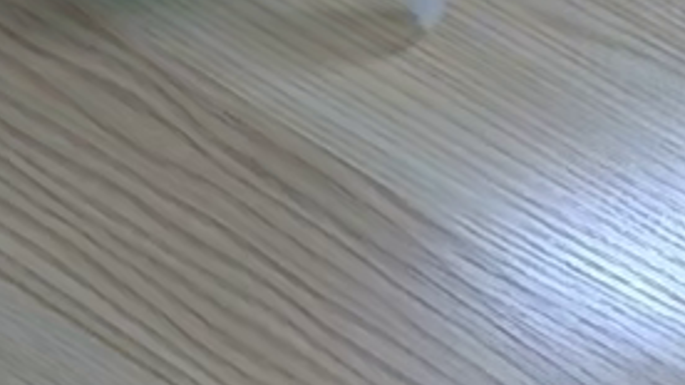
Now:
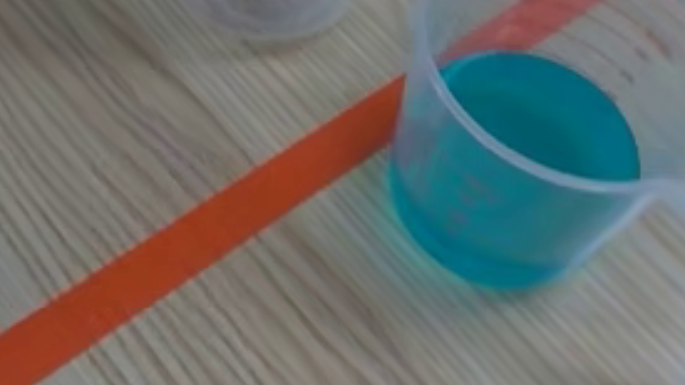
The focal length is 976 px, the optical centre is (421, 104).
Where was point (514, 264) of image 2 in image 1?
out of view
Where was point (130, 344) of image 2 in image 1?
out of view
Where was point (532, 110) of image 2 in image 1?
out of view
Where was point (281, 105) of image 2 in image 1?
out of view
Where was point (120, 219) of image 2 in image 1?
out of view
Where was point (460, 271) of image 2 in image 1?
out of view
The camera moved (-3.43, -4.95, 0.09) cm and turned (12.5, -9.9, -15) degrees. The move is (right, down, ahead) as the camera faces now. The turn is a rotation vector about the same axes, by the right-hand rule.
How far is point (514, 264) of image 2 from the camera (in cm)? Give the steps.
In image 1: out of view, so can't triangulate
Depth: about 30.1 cm
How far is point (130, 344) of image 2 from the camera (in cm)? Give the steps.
In image 1: out of view, so can't triangulate
Depth: about 30.0 cm
